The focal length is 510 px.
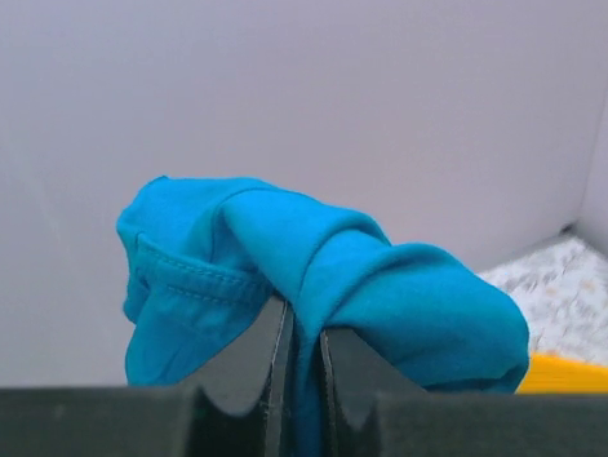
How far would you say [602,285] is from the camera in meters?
0.778

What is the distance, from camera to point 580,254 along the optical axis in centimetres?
84.4

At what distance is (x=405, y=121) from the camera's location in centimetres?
69.1

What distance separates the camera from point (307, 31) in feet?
1.930

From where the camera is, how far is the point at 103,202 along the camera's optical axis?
0.606 metres

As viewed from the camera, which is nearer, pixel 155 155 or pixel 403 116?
pixel 155 155

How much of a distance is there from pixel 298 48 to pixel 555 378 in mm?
508

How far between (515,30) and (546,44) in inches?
2.49

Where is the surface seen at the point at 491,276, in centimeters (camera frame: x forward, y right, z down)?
(83.0, 30.9, 8.0)

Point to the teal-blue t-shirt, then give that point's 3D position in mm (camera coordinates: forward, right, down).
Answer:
(332,273), at (124, 7, 11)

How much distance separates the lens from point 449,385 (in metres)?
0.137

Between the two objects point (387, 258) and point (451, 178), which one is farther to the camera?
point (451, 178)

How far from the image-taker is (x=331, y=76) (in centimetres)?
62.5

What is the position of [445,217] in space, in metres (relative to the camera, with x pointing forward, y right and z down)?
(0.802, 0.226, -0.017)

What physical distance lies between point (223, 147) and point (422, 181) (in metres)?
0.304

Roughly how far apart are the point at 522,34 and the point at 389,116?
215 millimetres

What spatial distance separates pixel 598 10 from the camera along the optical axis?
70.4 centimetres

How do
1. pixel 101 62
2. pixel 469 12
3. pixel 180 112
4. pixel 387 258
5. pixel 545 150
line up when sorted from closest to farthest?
pixel 387 258, pixel 101 62, pixel 180 112, pixel 469 12, pixel 545 150
